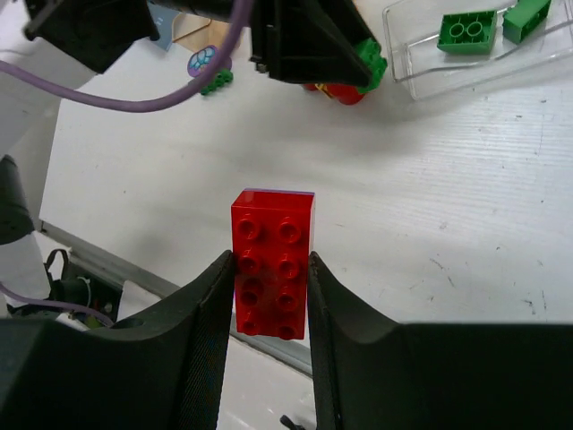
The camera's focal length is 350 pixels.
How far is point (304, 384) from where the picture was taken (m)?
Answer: 0.426 meters
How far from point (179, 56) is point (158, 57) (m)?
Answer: 0.057 meters
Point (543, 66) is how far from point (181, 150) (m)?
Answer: 0.488 meters
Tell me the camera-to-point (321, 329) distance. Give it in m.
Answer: 0.089 meters
